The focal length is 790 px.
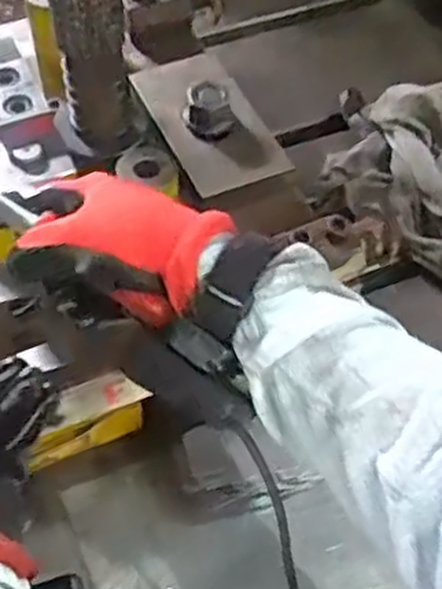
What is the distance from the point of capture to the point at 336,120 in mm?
892

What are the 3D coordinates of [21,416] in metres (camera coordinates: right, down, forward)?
(-0.104, 0.064, 0.408)

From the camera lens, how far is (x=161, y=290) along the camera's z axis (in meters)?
0.40

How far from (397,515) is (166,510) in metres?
0.30

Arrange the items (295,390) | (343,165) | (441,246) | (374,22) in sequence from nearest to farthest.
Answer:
(295,390), (441,246), (343,165), (374,22)

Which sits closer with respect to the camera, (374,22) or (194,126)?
(194,126)

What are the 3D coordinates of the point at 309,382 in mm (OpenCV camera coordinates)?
(41, 41, 364)

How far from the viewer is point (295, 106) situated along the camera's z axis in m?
1.06

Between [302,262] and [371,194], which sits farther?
[371,194]

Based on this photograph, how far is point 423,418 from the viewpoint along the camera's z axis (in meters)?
0.34

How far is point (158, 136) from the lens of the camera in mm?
650

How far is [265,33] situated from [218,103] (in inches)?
15.71

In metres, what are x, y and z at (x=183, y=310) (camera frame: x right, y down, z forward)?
(-0.019, 0.009, 0.400)

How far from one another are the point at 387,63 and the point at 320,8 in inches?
4.57

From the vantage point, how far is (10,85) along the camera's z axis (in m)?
0.57

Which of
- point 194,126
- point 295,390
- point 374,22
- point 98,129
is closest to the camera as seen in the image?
point 295,390

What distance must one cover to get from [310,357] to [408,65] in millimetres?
790

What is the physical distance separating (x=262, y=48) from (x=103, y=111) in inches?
19.11

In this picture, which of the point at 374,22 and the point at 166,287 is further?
the point at 374,22

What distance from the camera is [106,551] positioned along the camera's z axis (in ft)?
1.94

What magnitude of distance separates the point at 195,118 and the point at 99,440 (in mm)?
268

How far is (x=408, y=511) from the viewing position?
13.03 inches

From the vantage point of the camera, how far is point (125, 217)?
1.341 feet
